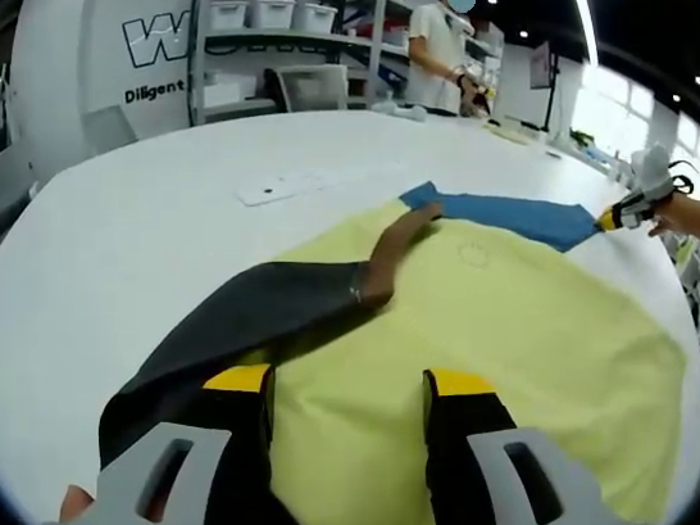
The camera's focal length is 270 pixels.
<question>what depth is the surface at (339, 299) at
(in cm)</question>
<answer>I'd say 15 cm.</answer>
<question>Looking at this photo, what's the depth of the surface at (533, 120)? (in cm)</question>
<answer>I'd estimate 346 cm.</answer>
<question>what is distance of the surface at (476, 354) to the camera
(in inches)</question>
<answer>It's 5 in away.</answer>
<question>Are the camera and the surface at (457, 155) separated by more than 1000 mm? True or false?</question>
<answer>False.</answer>
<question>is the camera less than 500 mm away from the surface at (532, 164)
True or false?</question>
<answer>False.</answer>
